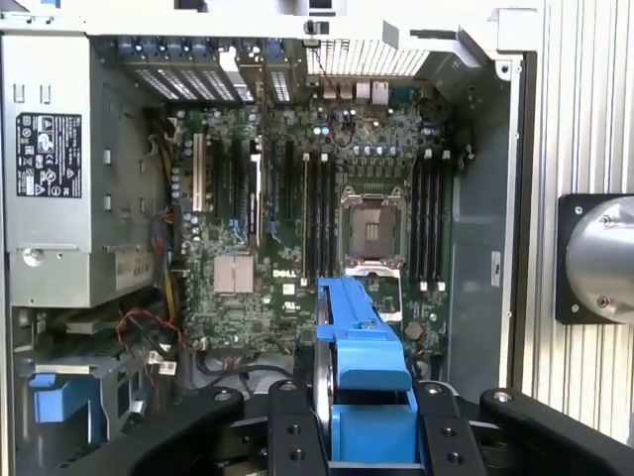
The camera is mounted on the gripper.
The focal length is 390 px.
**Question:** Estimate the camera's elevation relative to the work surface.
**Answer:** It's 46.0 cm up.

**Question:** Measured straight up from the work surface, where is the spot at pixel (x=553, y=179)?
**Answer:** Its height is 0.0 cm.

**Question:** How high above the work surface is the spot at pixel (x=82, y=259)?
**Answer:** It's 15.1 cm up.

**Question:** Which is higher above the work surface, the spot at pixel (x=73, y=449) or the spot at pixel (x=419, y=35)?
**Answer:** It's the spot at pixel (x=419, y=35).

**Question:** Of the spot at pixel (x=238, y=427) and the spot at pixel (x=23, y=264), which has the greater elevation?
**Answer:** The spot at pixel (x=238, y=427) is higher.

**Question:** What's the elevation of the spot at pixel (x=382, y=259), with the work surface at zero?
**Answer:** Its height is 1.5 cm.

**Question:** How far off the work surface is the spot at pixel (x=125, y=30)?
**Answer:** It's 15.9 cm up.

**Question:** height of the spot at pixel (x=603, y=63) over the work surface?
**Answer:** Its height is 0.0 cm.

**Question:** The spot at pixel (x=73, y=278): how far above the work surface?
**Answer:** It's 15.1 cm up.

